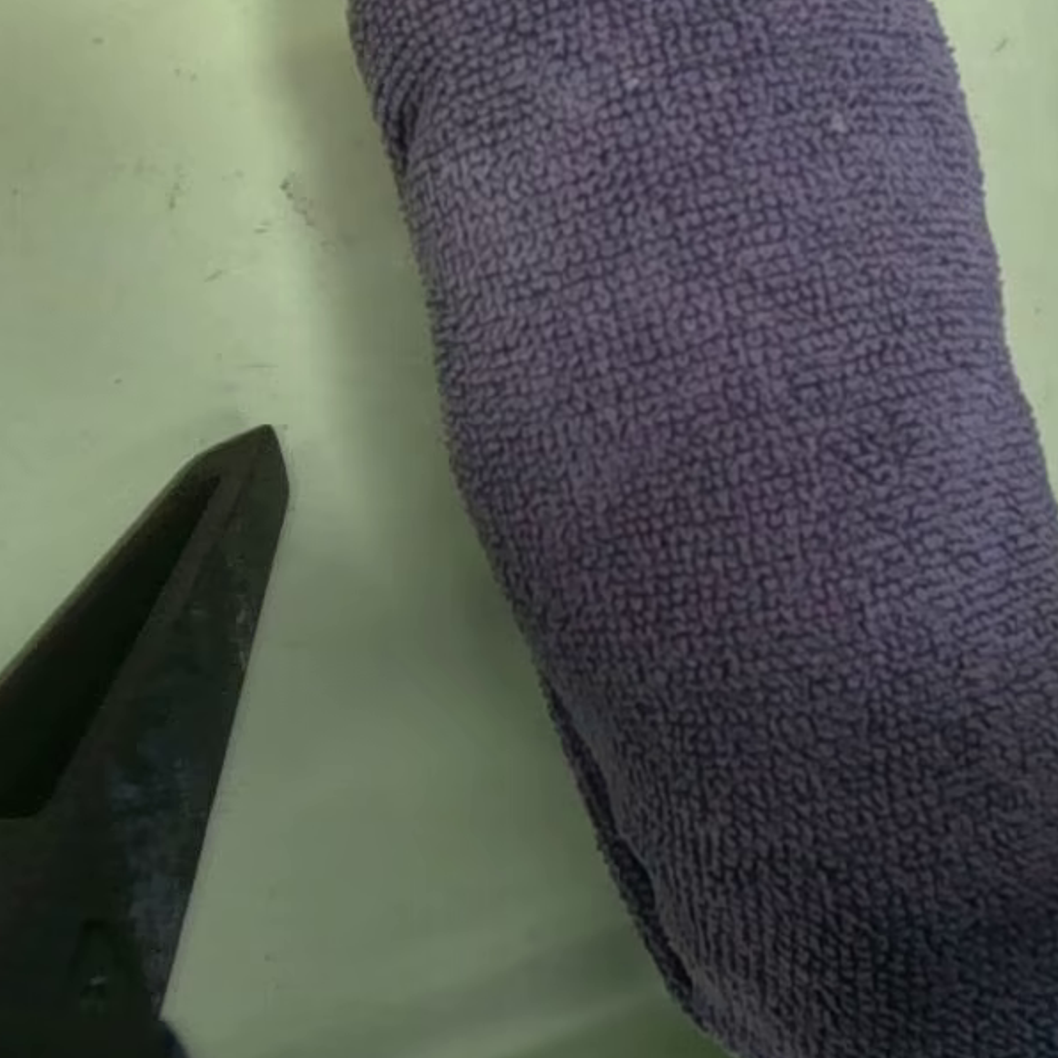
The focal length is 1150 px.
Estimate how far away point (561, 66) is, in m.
0.095
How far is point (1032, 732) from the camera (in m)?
0.101
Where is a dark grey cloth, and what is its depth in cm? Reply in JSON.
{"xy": [655, 57], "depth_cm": 9.4}
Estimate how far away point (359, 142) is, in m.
0.135
